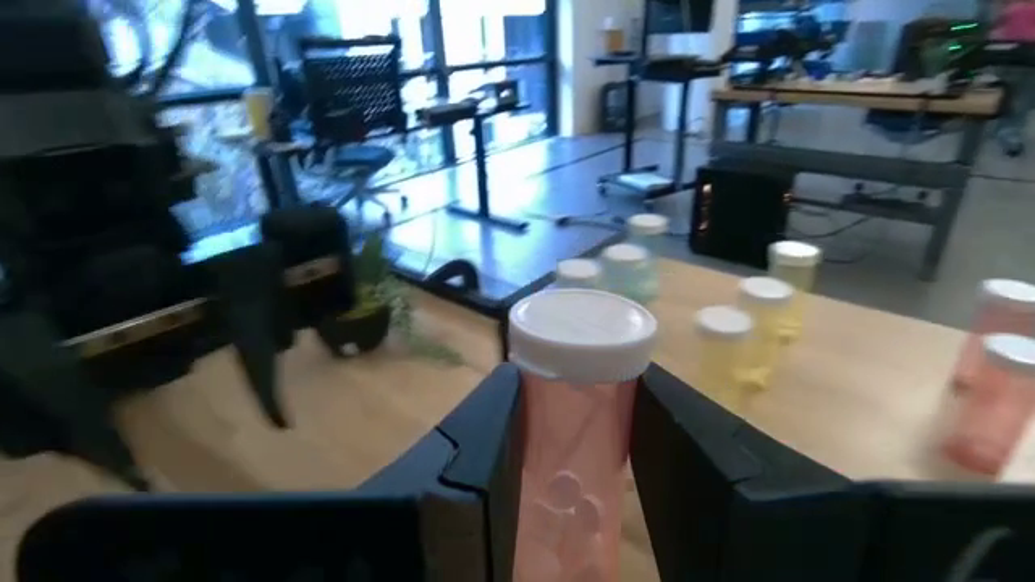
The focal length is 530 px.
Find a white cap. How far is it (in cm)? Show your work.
Pixel: (584, 332)
Edge pixels: (510, 336), (654, 336)
Size in the image = 654 − 510 = 144 px
Real size ≈ 2.6 cm
Distance = focal length × real size ÷ size in the image = 530 × 2.6 ÷ 144 = 9.6 cm
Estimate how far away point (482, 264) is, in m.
3.068
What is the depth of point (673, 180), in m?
3.792
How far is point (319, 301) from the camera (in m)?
0.269
